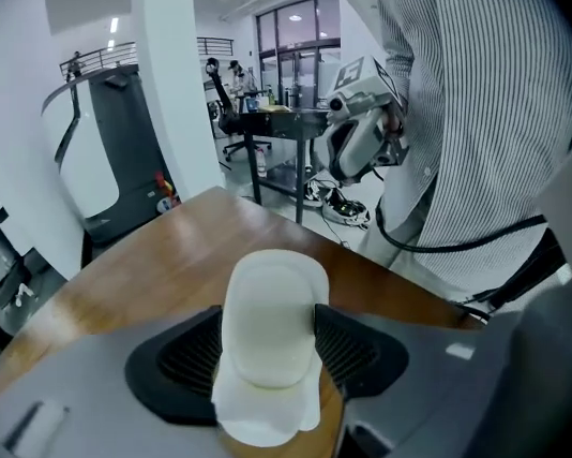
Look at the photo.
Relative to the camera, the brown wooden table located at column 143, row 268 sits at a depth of 202 mm.
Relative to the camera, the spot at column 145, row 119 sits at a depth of 655 mm.
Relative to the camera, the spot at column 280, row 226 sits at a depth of 277 mm.
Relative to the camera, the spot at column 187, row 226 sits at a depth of 280 mm.
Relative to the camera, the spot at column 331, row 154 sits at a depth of 179 mm.
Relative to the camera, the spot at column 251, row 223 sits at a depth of 284 mm.
